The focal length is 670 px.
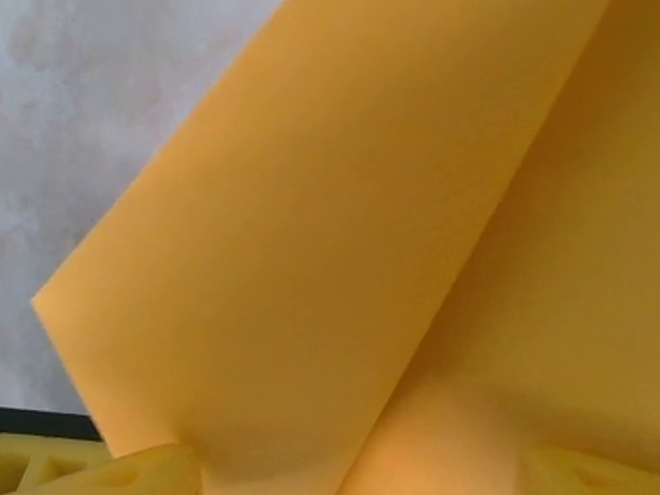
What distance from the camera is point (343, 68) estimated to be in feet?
0.246

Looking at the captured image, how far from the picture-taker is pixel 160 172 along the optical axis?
0.268 feet

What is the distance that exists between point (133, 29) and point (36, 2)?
6.3 cm

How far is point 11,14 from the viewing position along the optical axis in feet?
0.748

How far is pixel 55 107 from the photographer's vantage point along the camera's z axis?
8.15 inches

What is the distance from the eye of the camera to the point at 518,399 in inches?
3.92

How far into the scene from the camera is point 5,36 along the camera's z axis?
0.761 ft

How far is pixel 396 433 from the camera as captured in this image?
0.117m

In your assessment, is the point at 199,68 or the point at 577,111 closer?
the point at 577,111

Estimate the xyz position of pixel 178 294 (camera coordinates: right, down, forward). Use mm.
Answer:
(-20, 6, 88)

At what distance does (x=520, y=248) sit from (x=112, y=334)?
0.193 feet

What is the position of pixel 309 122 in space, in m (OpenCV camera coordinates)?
(-0.002, -0.015, 0.078)

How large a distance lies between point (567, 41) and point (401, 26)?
2.2 centimetres

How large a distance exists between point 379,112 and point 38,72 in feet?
0.571

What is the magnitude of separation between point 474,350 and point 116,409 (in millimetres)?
55

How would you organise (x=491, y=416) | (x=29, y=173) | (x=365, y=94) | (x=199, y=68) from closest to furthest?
1. (x=365, y=94)
2. (x=491, y=416)
3. (x=199, y=68)
4. (x=29, y=173)

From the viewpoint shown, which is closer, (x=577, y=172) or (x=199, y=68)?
(x=577, y=172)

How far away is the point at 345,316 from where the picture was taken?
0.300 ft

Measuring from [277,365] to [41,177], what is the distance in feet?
0.511

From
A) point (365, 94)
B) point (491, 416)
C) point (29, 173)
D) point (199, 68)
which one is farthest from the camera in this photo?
point (29, 173)

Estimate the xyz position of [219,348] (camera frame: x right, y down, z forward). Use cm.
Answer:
(-1.5, 1.4, 9.2)

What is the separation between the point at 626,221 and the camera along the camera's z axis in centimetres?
8.6

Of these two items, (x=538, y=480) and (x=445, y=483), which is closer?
(x=538, y=480)
